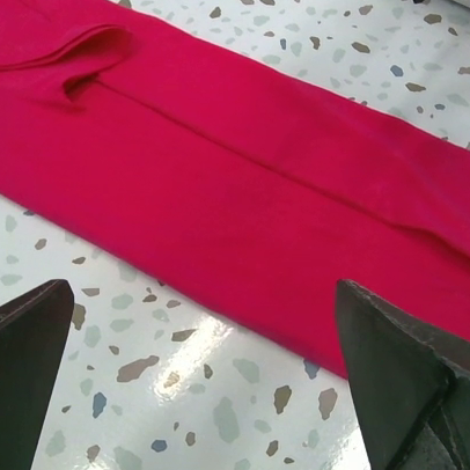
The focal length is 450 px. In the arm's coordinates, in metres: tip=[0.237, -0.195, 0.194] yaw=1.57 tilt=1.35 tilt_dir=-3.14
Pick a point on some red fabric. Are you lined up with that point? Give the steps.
Red fabric: at (250, 188)
Where the gripper would land if it went straight down: (216, 383)
Offset right in the picture ≈ 0.028 m
Offset up in the picture ≈ 0.155 m
Picture right, in the arm's axes = (cos(yaw), sin(yaw)) = (cos(1.57), sin(1.57)) = (0.001, 1.000)
Picture up, in the arm's axes = (-sin(yaw), cos(yaw)) = (-1.000, 0.001)
Move = offset right * picture right + offset up * picture up = 0.028 * (0.001, 1.000) + 0.155 * (-1.000, 0.001) = (-0.155, 0.028) m
New position = tip + move = (0.237, -0.195) + (-0.155, 0.028) = (0.082, -0.167) m
Distance to move = sqrt((-0.155)^2 + 0.028^2) = 0.158 m
Lined up (within 0.02 m)? 0.158 >= 0.02, so no
